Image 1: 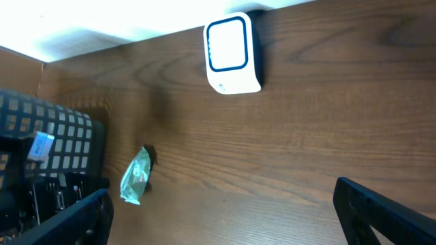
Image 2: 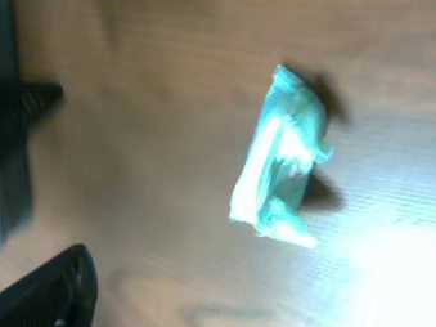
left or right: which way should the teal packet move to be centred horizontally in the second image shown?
Left
